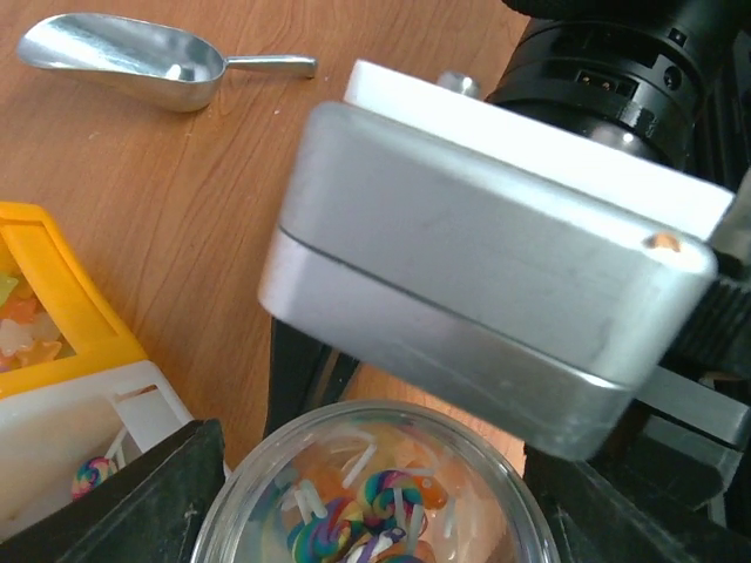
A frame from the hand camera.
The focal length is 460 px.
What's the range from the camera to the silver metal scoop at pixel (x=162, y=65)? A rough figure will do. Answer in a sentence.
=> The estimated depth of the silver metal scoop at pixel (x=162, y=65) from the camera is 310 millimeters.
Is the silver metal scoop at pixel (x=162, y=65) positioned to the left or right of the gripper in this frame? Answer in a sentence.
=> The lateral correction needed for the silver metal scoop at pixel (x=162, y=65) is to the left.
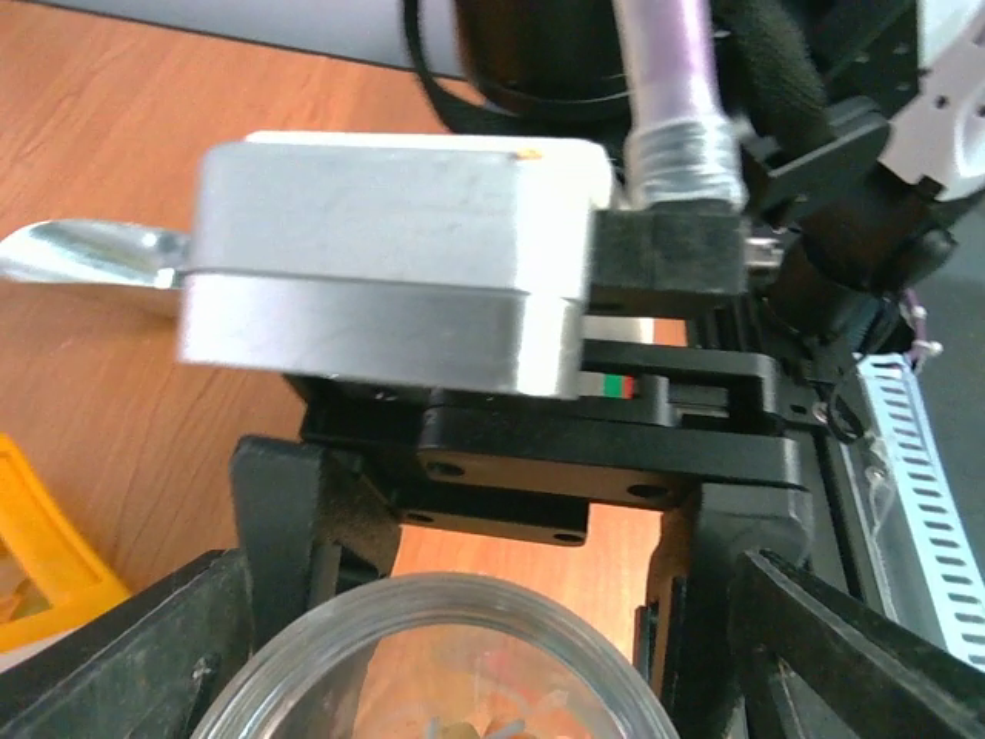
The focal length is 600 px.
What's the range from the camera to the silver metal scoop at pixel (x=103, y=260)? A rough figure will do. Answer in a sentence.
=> The estimated depth of the silver metal scoop at pixel (x=103, y=260) from the camera is 352 millimeters.
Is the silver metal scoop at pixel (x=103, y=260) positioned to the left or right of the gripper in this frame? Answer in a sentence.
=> The lateral correction needed for the silver metal scoop at pixel (x=103, y=260) is to the left.
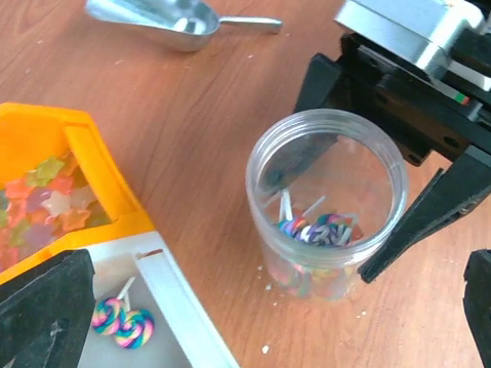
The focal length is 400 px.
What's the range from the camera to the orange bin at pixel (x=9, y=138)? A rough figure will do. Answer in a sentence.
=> The estimated depth of the orange bin at pixel (x=9, y=138) from the camera is 290 millimeters.
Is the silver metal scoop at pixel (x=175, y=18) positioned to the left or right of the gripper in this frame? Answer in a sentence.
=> The lateral correction needed for the silver metal scoop at pixel (x=175, y=18) is to the left.
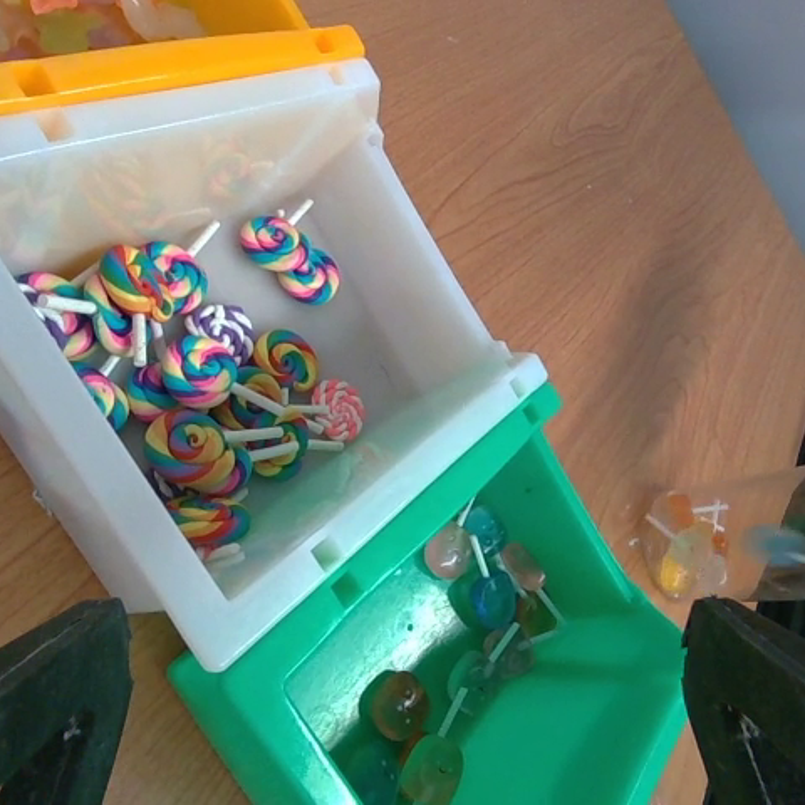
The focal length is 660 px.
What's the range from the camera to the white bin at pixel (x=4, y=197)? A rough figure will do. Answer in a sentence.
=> The estimated depth of the white bin at pixel (x=4, y=197) from the camera is 145 millimeters.
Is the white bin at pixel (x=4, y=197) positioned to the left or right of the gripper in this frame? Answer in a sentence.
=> The lateral correction needed for the white bin at pixel (x=4, y=197) is to the left.
